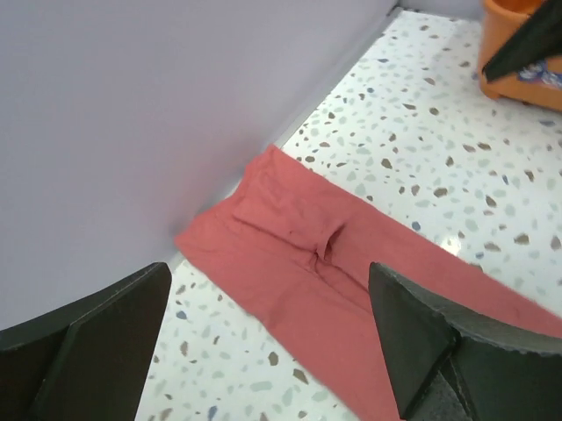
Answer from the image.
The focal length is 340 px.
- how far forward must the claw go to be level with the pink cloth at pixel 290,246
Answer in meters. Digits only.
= 0.249
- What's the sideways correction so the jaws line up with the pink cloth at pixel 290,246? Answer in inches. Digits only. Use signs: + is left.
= -0.6
